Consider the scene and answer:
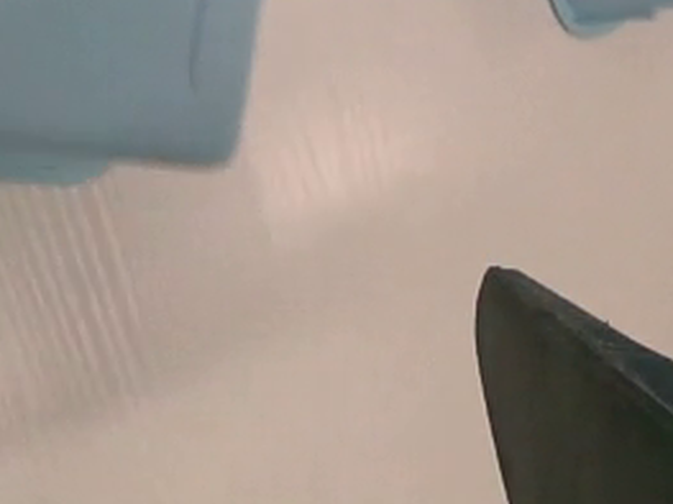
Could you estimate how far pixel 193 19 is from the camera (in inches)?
7.47

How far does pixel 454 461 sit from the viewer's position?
0.367 meters

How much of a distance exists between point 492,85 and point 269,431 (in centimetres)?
13.4

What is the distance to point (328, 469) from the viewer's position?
0.337m

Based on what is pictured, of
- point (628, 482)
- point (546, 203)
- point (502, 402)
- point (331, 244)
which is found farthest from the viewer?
point (546, 203)

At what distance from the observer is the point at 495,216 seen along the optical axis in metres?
0.353

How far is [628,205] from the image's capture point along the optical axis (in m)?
0.386

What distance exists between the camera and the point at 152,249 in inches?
11.20

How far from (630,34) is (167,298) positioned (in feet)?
0.638

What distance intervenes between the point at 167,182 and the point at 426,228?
95mm

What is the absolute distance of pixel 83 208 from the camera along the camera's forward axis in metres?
0.271

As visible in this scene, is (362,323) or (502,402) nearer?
(502,402)

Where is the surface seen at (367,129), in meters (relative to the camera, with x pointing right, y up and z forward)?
(0.009, 0.039, 0.317)

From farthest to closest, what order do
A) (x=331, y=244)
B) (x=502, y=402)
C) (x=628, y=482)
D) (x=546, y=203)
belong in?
(x=546, y=203)
(x=331, y=244)
(x=502, y=402)
(x=628, y=482)

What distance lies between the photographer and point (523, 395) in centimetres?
12.8

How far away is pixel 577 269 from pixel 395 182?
3.54 inches

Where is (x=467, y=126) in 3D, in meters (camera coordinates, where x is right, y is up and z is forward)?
(0.042, 0.042, 0.338)

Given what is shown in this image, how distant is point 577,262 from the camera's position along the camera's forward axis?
1.241 ft

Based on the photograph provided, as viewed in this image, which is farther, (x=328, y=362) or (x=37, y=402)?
(x=328, y=362)

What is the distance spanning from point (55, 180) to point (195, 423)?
0.088 metres

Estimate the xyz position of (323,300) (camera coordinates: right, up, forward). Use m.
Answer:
(-0.005, -0.015, 0.322)

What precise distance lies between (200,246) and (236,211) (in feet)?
0.050

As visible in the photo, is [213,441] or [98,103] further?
[213,441]
